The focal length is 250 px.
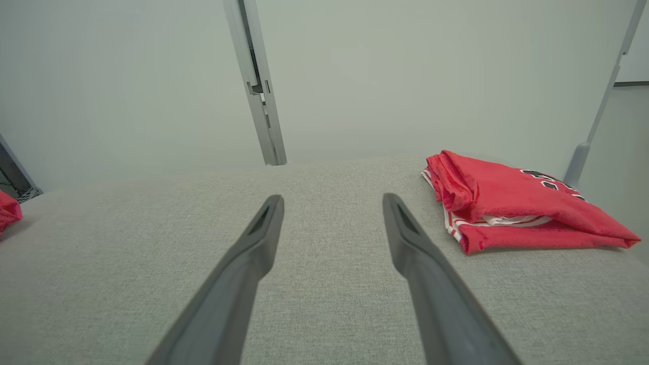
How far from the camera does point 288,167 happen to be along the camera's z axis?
19.38 inches

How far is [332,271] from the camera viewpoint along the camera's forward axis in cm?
25.8

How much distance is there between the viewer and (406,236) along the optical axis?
0.279ft

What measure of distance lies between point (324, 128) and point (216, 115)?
34.0cm

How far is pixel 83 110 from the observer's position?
78.4 cm

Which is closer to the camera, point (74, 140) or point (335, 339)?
point (335, 339)

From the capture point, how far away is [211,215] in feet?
1.19

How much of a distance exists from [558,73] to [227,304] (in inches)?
37.95

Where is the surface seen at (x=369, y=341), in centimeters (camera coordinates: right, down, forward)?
(3.6, 13.0, 20.0)

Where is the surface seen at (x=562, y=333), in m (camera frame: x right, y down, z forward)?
(0.188, 0.121, 0.187)

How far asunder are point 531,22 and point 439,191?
634 mm

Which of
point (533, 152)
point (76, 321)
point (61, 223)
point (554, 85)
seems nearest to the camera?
point (76, 321)

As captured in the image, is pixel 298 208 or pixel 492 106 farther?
pixel 492 106

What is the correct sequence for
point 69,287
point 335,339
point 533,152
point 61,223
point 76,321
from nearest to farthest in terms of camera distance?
point 335,339
point 76,321
point 69,287
point 61,223
point 533,152

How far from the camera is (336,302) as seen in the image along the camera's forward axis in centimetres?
23.0

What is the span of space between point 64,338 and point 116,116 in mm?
794

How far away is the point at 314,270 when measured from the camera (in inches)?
10.29

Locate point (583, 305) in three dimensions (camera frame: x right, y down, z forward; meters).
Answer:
(0.223, 0.108, 0.203)

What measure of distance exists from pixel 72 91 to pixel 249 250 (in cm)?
107.9

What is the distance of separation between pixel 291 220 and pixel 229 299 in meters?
0.27

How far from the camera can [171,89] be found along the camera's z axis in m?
0.74

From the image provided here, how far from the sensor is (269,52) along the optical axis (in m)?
0.68

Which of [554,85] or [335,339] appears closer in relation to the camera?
[335,339]
